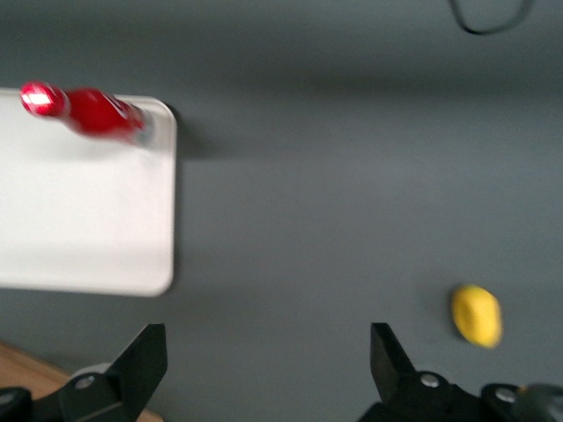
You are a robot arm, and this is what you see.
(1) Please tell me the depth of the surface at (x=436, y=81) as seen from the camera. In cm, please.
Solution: approximately 47.8cm
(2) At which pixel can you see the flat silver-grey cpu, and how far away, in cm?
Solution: flat silver-grey cpu not found
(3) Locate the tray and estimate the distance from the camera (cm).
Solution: (x=75, y=219), 48.6cm
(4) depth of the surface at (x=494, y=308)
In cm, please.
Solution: approximately 46.0cm
